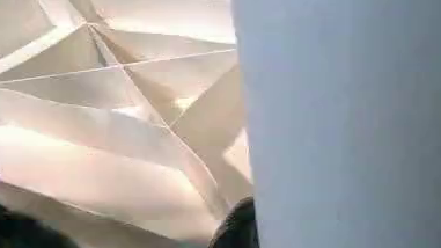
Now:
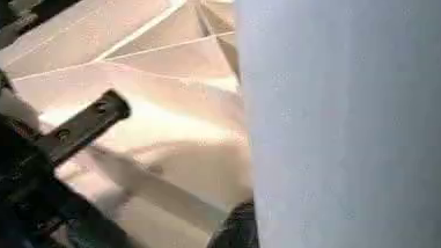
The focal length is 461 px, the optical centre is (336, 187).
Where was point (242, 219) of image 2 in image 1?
on the gripper
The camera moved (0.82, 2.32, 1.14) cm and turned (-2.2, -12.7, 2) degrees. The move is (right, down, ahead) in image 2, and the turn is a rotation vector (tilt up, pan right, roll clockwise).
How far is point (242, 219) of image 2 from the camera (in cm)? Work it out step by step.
In image 1: it moves with the camera, so can't triangulate
Depth by eye ≈ 8.1 cm
